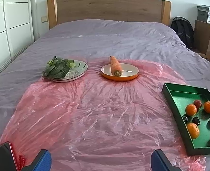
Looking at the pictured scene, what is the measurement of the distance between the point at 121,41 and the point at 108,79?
636 millimetres

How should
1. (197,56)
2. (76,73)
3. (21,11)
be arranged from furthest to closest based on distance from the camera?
1. (21,11)
2. (197,56)
3. (76,73)

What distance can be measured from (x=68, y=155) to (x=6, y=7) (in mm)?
1500

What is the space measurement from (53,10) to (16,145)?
5.840ft

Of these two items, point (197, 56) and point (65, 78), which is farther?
point (197, 56)

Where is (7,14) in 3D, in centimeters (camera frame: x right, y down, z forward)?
(-93.3, -75.6, 112.0)

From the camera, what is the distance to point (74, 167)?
271 mm

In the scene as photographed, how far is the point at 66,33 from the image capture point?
1367mm

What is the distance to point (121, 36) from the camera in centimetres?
127.8

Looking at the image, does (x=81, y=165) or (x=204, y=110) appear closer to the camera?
(x=81, y=165)

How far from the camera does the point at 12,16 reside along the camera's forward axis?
4.033 feet

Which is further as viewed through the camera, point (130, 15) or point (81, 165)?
point (130, 15)

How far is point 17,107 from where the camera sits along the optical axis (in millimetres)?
416

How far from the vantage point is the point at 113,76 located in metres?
0.598

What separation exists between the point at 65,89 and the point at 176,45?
45.75 inches

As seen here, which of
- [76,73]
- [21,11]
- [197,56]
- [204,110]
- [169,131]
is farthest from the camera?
[21,11]

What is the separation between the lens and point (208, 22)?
1473 mm

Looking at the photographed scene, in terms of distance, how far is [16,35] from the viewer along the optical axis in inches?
53.54

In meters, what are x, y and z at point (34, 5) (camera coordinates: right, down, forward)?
(-0.909, -1.114, 1.644)

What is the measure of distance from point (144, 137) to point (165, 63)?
59.4 centimetres

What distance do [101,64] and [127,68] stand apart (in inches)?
5.16

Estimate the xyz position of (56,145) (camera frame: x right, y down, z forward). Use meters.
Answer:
(-0.116, 0.139, 0.317)

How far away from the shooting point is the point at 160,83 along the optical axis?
0.567 meters
